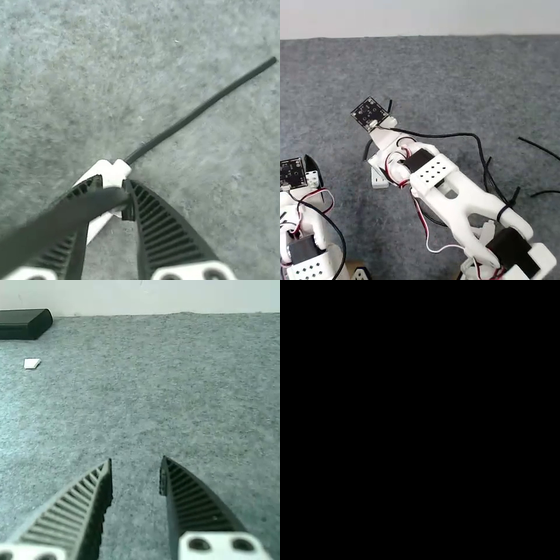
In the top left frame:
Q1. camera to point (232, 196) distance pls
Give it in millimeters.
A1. 202 millimeters

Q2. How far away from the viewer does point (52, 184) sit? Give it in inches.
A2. 7.4 inches

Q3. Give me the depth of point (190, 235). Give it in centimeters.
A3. 9.2 centimeters

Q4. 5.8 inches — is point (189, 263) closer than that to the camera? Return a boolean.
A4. true

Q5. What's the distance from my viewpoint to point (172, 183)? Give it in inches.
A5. 7.8 inches

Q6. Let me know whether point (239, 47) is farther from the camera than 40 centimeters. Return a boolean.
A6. false

